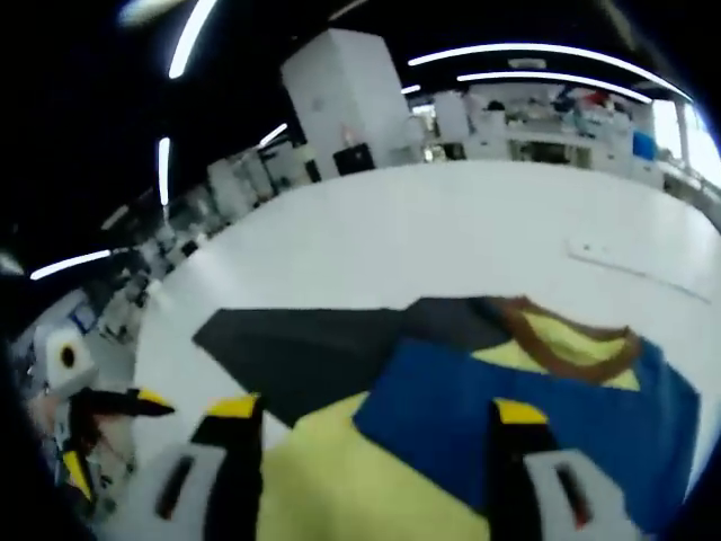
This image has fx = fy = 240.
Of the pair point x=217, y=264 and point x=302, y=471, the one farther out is point x=217, y=264.
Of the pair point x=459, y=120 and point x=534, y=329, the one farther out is point x=459, y=120.
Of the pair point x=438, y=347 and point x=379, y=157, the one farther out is point x=379, y=157.
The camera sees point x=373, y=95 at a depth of 77.4 in.
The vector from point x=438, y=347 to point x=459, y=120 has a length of 89.7 in.
